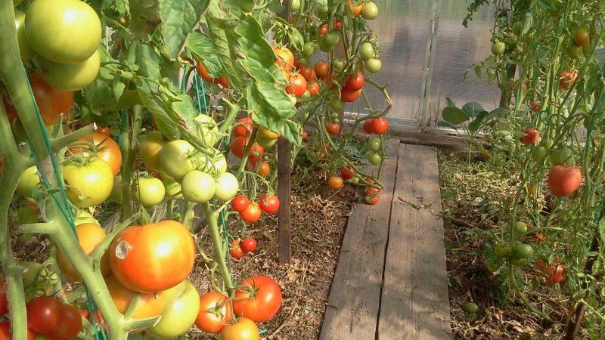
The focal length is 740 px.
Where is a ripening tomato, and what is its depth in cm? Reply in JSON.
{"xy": [153, 256], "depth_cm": 63.6}
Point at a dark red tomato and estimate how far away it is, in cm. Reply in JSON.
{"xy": [258, 298], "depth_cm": 103.3}
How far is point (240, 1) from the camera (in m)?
0.52
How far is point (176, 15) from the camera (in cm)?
46.2
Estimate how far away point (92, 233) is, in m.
0.66
